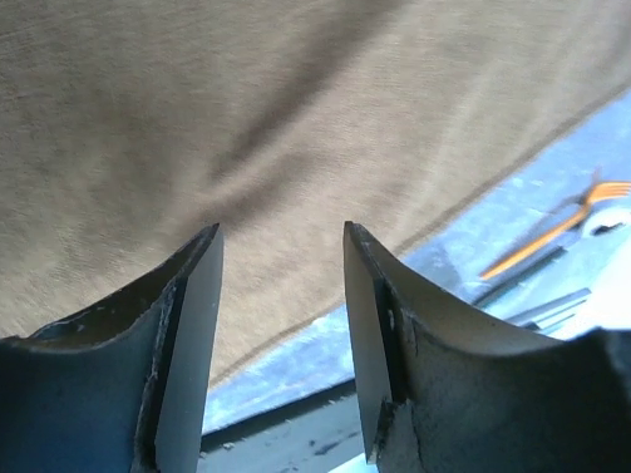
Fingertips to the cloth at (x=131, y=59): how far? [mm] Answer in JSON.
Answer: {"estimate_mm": 66}
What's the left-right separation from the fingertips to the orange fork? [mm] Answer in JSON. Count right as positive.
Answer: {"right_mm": 284}
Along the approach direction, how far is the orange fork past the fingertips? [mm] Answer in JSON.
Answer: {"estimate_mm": 183}
